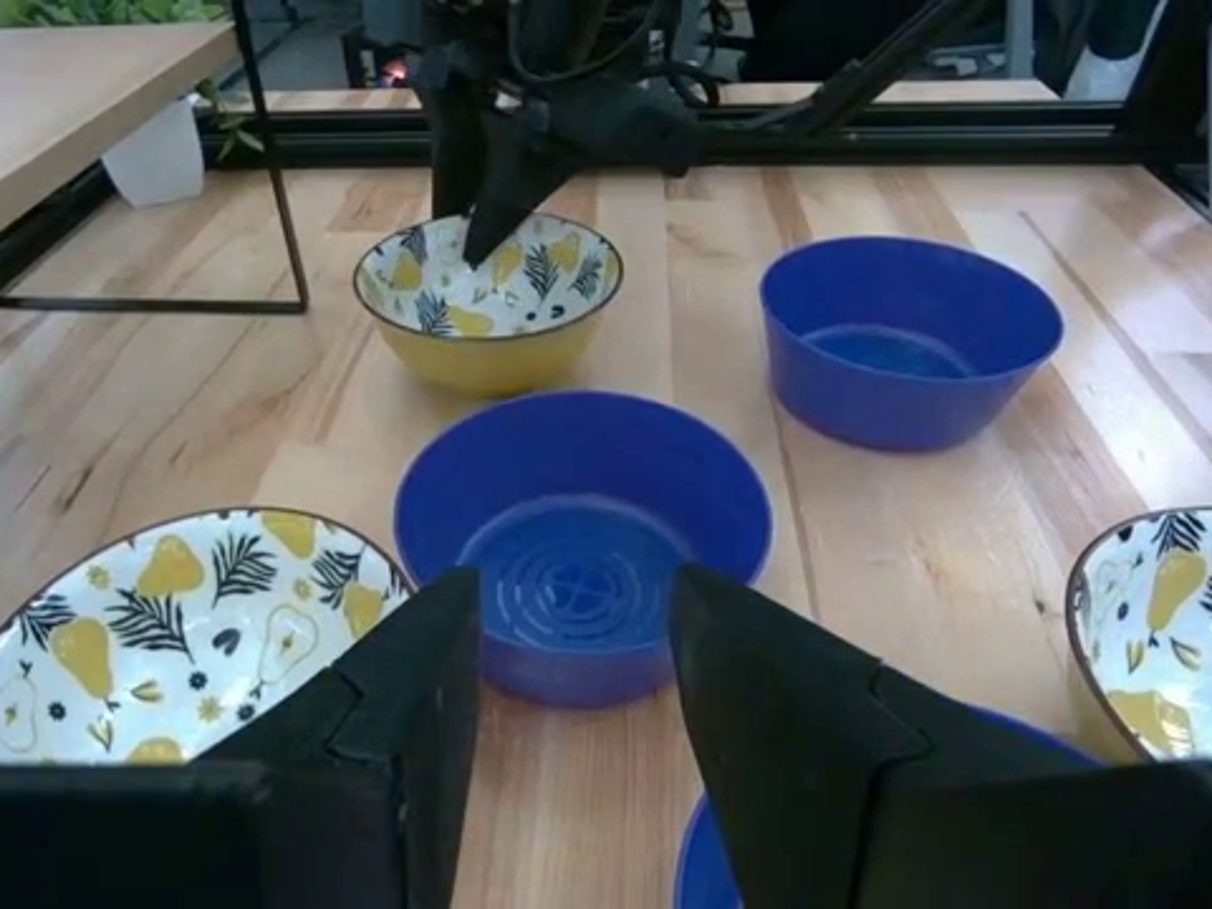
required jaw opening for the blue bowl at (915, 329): 0.11 m
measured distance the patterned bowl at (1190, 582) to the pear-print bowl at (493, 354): 0.25 m
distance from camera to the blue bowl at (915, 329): 0.40 m
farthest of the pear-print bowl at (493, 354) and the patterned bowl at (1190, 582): the pear-print bowl
